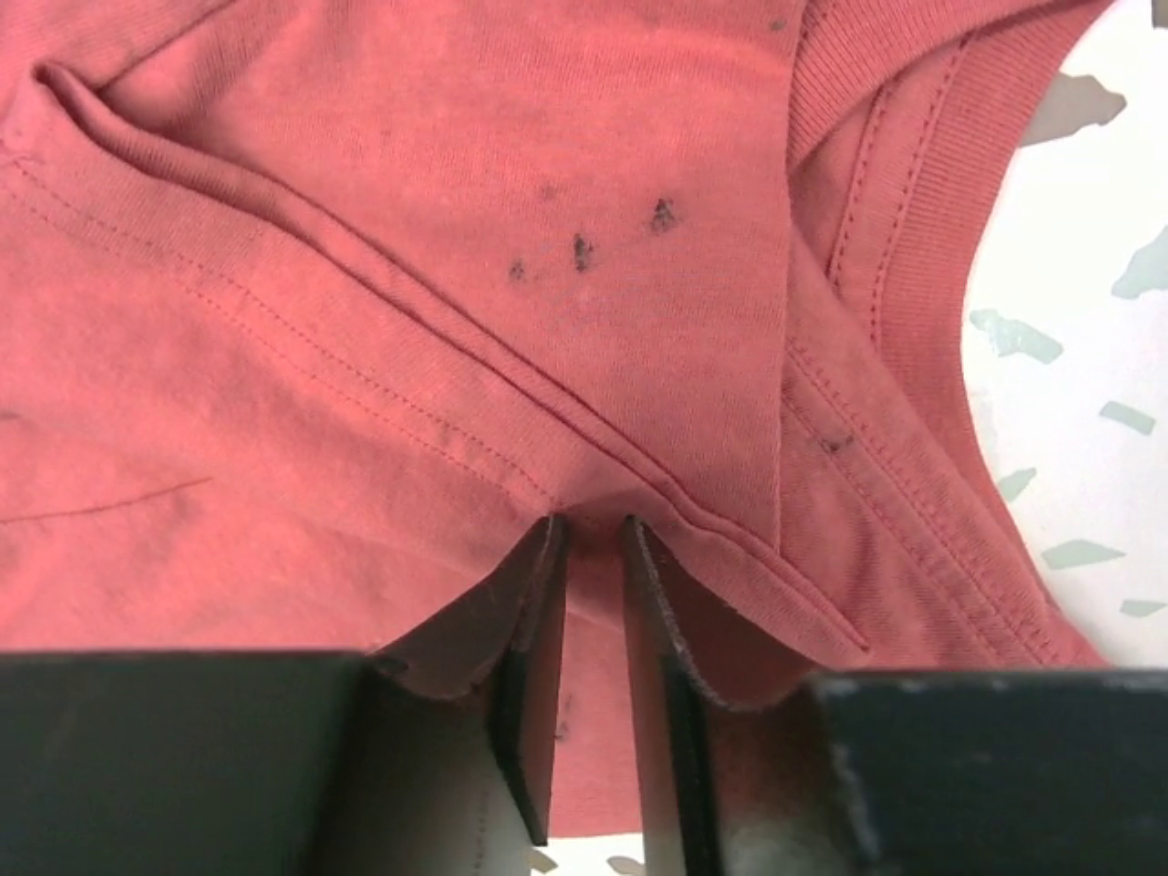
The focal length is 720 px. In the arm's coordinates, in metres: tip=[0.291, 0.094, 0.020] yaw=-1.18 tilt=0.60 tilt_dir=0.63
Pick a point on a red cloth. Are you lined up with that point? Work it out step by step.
Red cloth: pixel (378, 283)
Spot straight below the gripper: (591, 535)
Gap right in the image ≈ -0.041 m
Gap up in the image ≈ 0.051 m
Image right, in the arm's axes = (cos(yaw), sin(yaw)) = (cos(-1.18), sin(-1.18)) = (0.381, -0.925)
Image up, in the arm's axes = (-sin(yaw), cos(yaw)) = (0.925, 0.381)
Move = gap right × image right + gap up × image up = -0.041 × (0.381, -0.925) + 0.051 × (0.925, 0.381) = (0.032, 0.057) m
Target = tip + move = (0.291, 0.094) + (0.032, 0.057) = (0.323, 0.151) m
Length of the move = √(0.032² + 0.057²) = 0.065 m
Lined up (within 0.02 m)? 0.065 ≥ 0.02, so no
